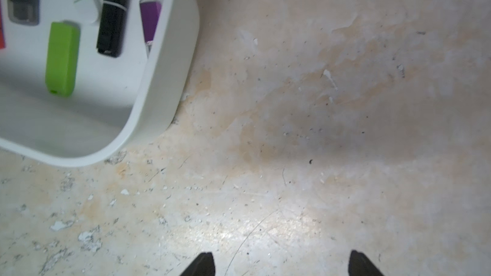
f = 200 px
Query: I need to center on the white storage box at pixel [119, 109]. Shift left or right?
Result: The white storage box at pixel [119, 109]? left.
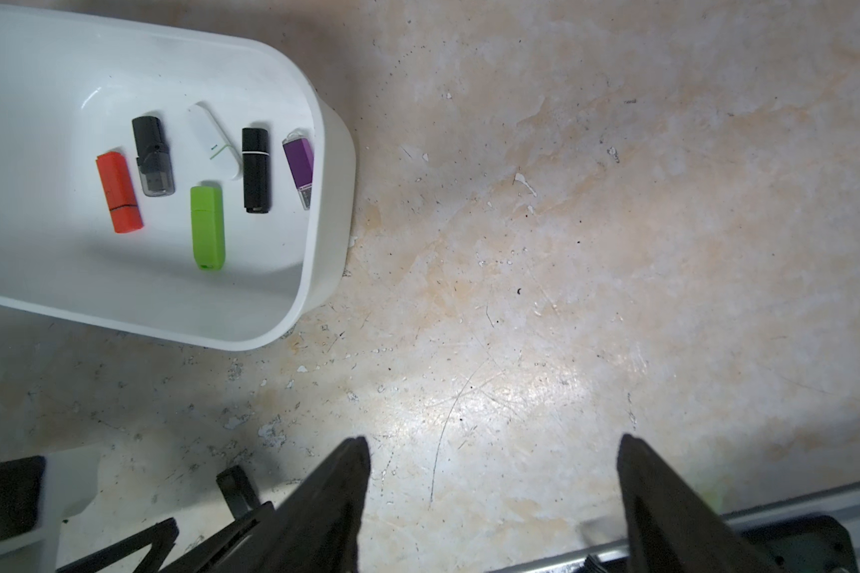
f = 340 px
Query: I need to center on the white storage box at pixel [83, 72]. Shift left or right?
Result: The white storage box at pixel [83, 72]? left.
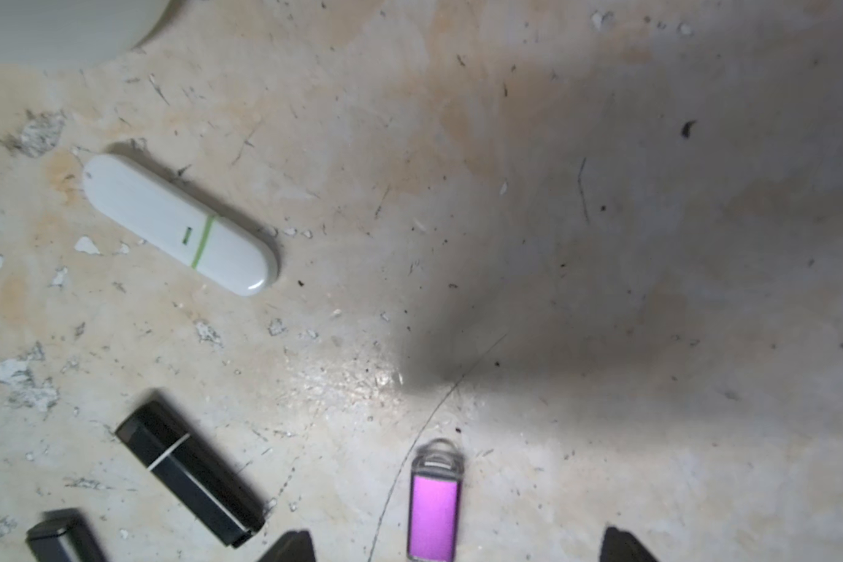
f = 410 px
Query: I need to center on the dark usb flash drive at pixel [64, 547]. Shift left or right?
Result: The dark usb flash drive at pixel [64, 547]? left.
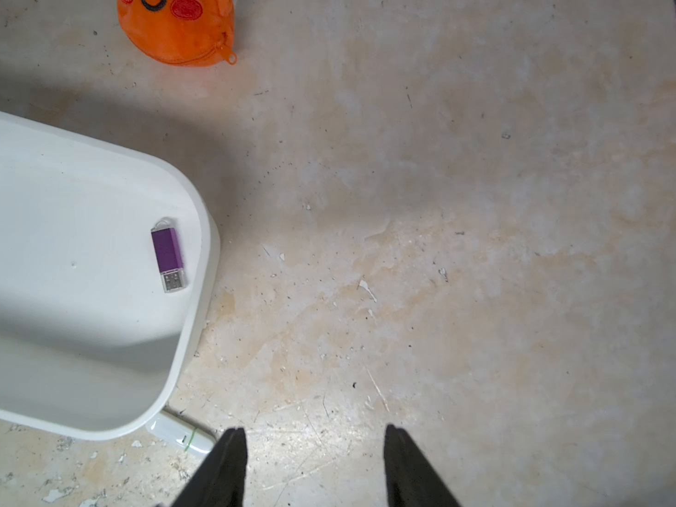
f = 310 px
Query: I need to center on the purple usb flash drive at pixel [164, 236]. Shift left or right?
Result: The purple usb flash drive at pixel [164, 236]? left.
